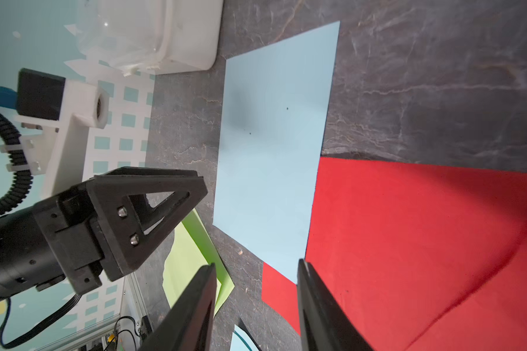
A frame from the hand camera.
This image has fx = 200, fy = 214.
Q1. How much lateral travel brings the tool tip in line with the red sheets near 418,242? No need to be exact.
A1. 10 cm right.

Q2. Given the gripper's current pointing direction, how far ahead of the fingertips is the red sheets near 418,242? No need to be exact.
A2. 3 cm.

